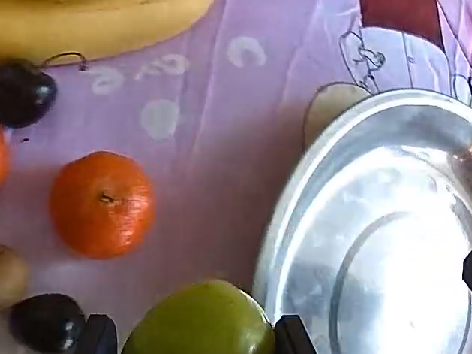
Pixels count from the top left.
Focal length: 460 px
Prompt: is a 0.03 m opening between the fingers too small for the tangerine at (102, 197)?
A. Yes
B. No
Response: A. Yes

Prompt: select left or right: which way must the tangerine move to be horizontally centred in the image?
A. left
B. right
Response: B. right

